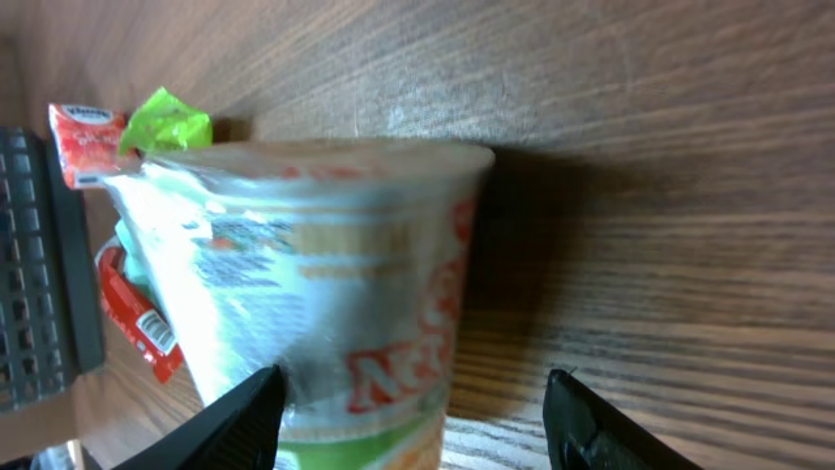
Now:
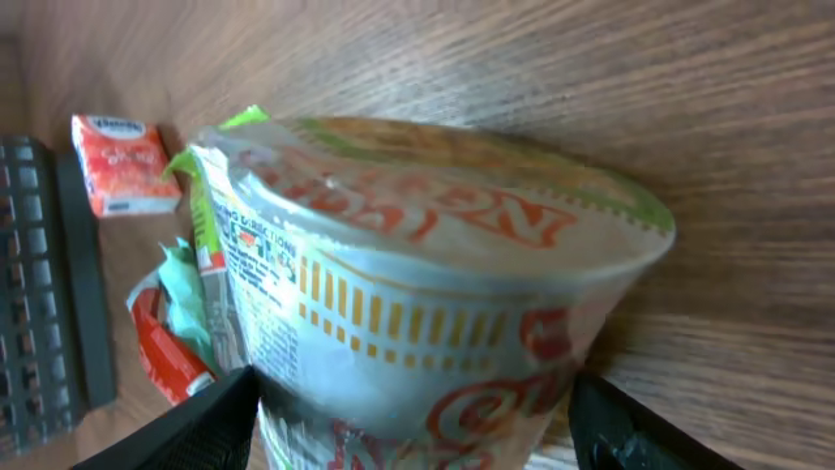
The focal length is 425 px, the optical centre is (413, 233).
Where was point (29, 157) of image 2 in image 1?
[22, 145]
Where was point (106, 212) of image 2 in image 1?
[77, 184]
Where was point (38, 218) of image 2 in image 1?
[31, 199]
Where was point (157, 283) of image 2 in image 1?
[118, 243]
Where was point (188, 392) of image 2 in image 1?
[137, 325]
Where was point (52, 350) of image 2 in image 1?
[46, 316]
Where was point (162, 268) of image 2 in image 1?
[118, 226]
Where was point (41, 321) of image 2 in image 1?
[35, 290]
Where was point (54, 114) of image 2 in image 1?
[47, 108]
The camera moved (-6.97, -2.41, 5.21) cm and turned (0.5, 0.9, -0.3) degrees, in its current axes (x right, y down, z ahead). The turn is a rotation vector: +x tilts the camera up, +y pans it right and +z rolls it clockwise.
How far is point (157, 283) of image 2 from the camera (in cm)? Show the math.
In image 1: (118, 243)
Lens distortion: small
Corrected for the turn = (118, 243) rotated by (-0.5, -0.9, 0.3) degrees = (108, 245)
Parallax in x = 108 − 157 = -49 px
Pixels from centre = 108 − 413 = -305 px
Depth = (focal length × move right − pixels from centre × move ahead) ÷ parallax = (425 × (-6.97) − (-305) × 5.21) ÷ (-49) = (-2962.25 − (-1589.05)) ÷ (-49) = -1373.2 ÷ (-49) = 28.0 cm
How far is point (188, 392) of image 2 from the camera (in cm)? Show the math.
In image 1: (137, 325)
Lens distortion: small
Corrected for the turn = (137, 325) rotated by (-0.5, -0.9, 0.3) degrees = (126, 328)
Parallax in y = 328 − 392 = -64 px
Pixels from centre = 328 − 233 = 95 px
Depth = (focal length × move down − pixels from centre × move ahead) ÷ parallax = (425 × (-2.41) − 95 × 5.21) ÷ (-64) = (-1024.25 − 494.95) ÷ (-64) = -1519.2 ÷ (-64) = 23.7 cm
